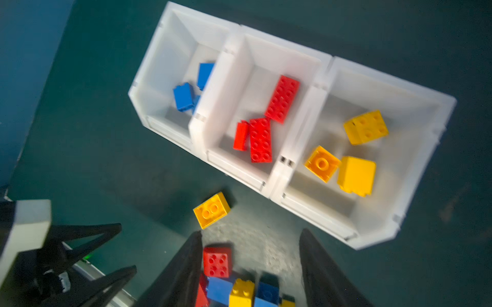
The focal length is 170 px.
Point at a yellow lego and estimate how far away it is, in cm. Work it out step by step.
Location: (214, 209)
Edges: (197, 219), (226, 201)
Size in pixels = √((226 − 197)² + (219 − 201)²) = 34 px
True size ≈ 5.5 cm
Distance from the camera = focal length × true size ÷ size in pixels = 170 × 5.5 ÷ 34 = 27.5 cm
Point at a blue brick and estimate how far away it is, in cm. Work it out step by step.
Location: (205, 66)
Edges: (197, 86), (207, 63)
Size in pixels = √((207 − 197)² + (86 − 63)²) = 25 px
True size ≈ 4.2 cm
Distance from the camera = focal length × true size ÷ size in pixels = 170 × 4.2 ÷ 25 = 28.6 cm
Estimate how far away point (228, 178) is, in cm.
29.2
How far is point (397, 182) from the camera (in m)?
0.18
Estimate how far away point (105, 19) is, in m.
0.38
